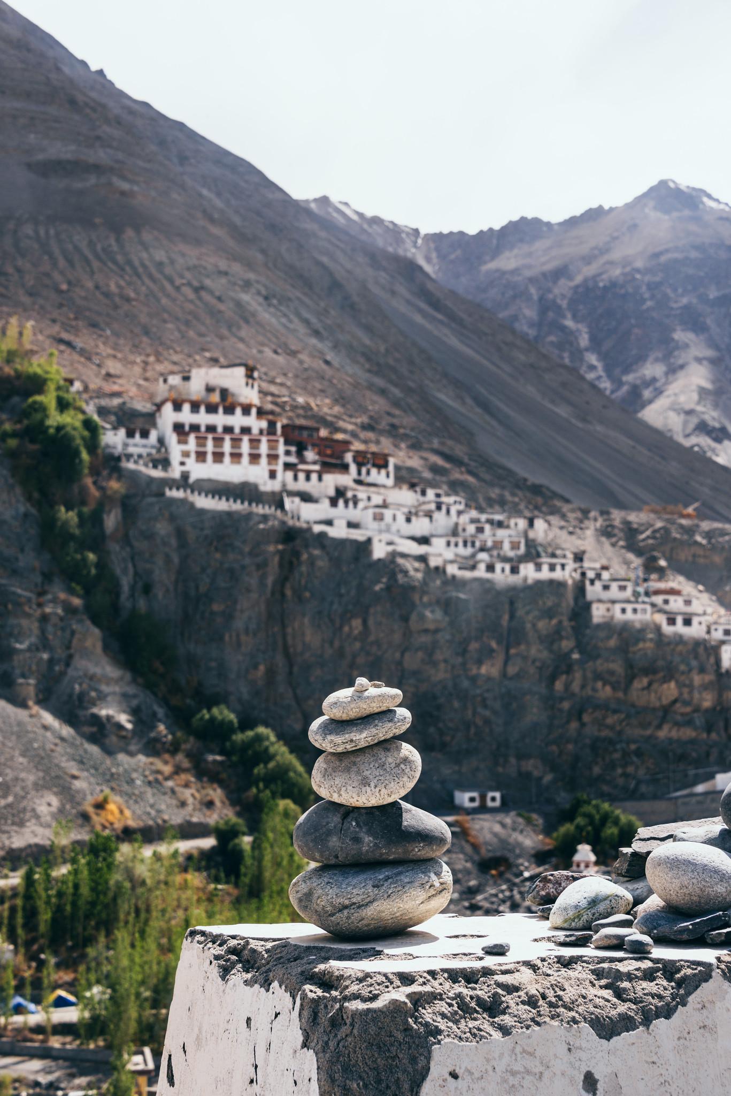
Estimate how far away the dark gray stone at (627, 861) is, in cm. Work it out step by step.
Endpoints: (613, 867), (645, 867)
Real span ≈ 30.2 cm
Apparent span = 645 - 613 = 32 px
Focal length ≈ 1210 px
Distance from the camera = focal length * real span / apparent span = 1210 * 30.2 / 32 = 1141.9 cm
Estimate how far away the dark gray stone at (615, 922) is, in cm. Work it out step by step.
Endpoints: (591, 926), (634, 918)
Real span ≈ 34.5 cm
Apparent span = sqrt((634 - 591)^2 + (926 - 918)^2) = 44 px
Distance from the camera = focal length * real span / apparent span = 1210 * 34.5 / 44 = 948.8 cm
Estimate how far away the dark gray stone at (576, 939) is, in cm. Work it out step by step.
Endpoints: (554, 941), (593, 937)
Real span ≈ 28.9 cm
Apparent span = sqrt((593 - 554)^2 + (941 - 937)^2) = 39 px
Distance from the camera = focal length * real span / apparent span = 1210 * 28.9 / 39 = 896.6 cm
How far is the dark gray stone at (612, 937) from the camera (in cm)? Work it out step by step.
Endpoints: (591, 944), (638, 931)
Real span ≈ 34.8 cm
Apparent span = sqrt((638 - 591)^2 + (944 - 931)^2) = 49 px
Distance from the camera = focal length * real span / apparent span = 1210 * 34.8 / 49 = 859.3 cm
